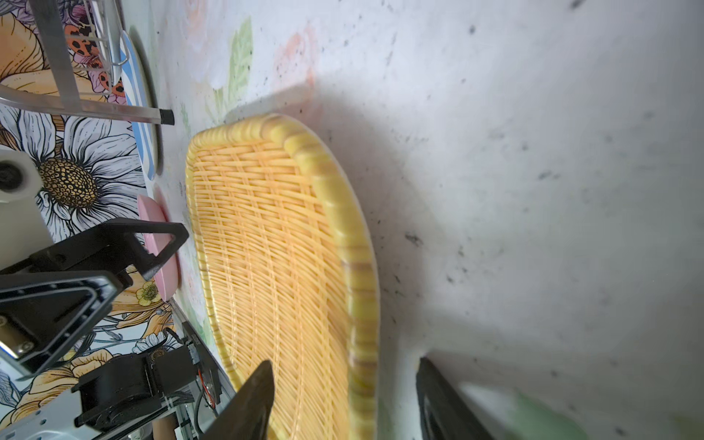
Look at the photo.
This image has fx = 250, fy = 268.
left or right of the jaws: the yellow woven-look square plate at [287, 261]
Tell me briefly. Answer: Hmm, left.
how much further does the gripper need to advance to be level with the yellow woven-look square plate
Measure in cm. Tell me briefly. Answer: About 5 cm along the axis.
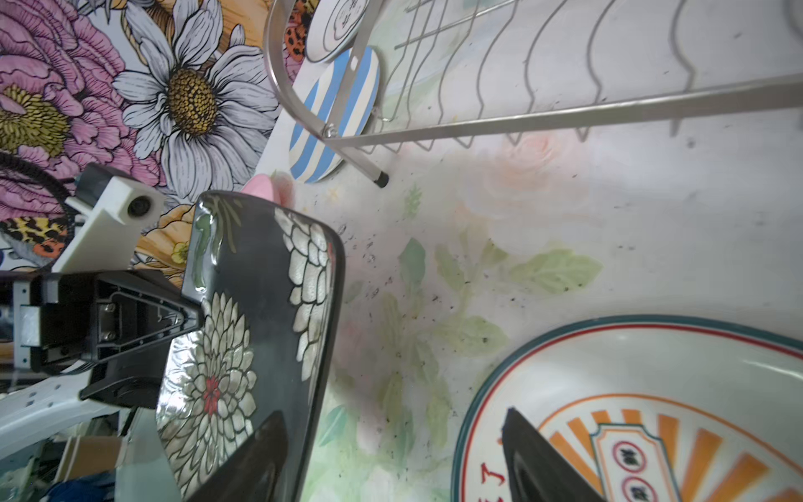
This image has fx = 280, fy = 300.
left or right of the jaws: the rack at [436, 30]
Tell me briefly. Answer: Hmm, right.
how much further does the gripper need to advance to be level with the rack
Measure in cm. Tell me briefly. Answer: About 33 cm along the axis.
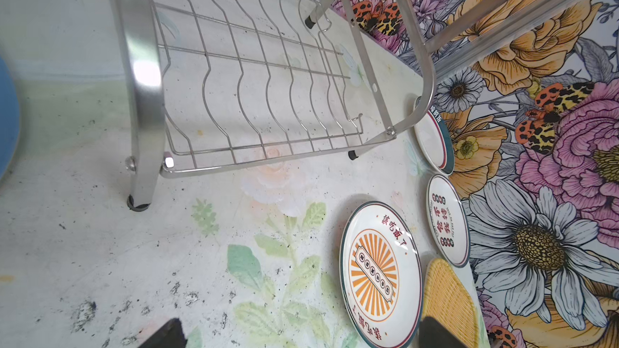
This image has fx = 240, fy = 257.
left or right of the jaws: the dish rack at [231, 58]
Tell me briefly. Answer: Hmm, left.
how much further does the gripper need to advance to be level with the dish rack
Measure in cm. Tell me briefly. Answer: About 27 cm along the axis.
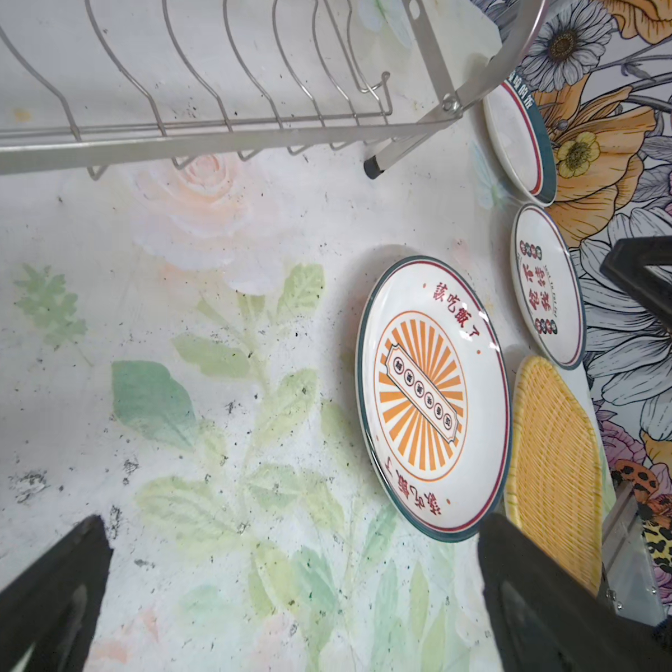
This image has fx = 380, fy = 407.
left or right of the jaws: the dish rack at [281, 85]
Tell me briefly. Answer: Hmm, left.
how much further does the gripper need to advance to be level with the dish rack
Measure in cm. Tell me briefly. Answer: About 26 cm along the axis.
